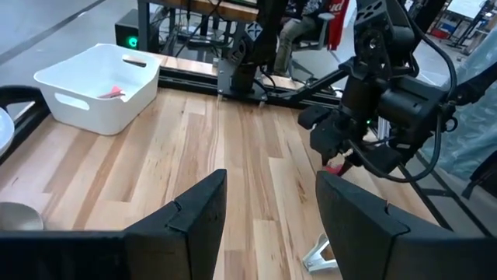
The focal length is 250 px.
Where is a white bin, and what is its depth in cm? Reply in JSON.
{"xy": [81, 78], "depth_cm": 49.8}
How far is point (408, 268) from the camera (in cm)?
5.4
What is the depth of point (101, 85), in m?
0.555
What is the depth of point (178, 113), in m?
0.548
